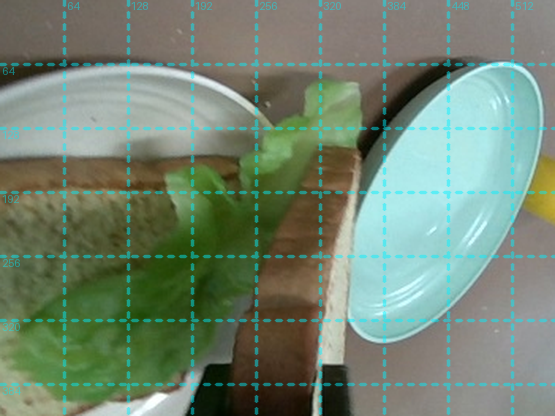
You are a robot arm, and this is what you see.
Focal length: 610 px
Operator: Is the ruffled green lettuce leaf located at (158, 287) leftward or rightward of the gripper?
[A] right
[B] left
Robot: B
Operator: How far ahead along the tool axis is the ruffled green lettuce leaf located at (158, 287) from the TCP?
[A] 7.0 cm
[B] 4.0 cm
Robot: A
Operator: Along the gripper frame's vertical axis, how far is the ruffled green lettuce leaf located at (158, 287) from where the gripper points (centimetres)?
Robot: up by 1.1 cm
